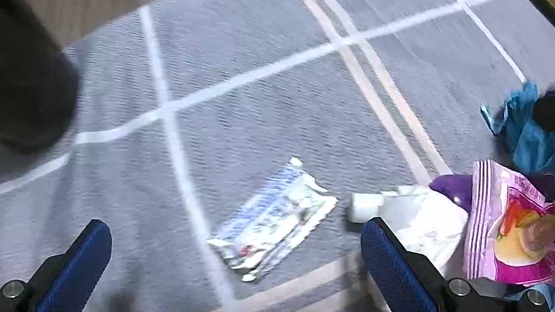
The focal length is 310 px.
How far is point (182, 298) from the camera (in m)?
0.132
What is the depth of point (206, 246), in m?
0.143
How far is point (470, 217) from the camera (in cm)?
9.9
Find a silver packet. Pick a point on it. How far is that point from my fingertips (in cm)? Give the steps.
Where the fingertips would meet: pixel (235, 219), depth ≈ 13.1 cm
Silver packet: pixel (283, 212), depth ≈ 14.4 cm
Forward = object depth − fingertip depth = 14.4 − 13.1 = 1.3 cm
Right of the fingertips ≈ 2.3 cm
Down from the fingertips ≈ 0.1 cm
Distance = √(forward² + right² + down²) = √(1.3² + 2.3² + 0.1²) = 2.6 cm
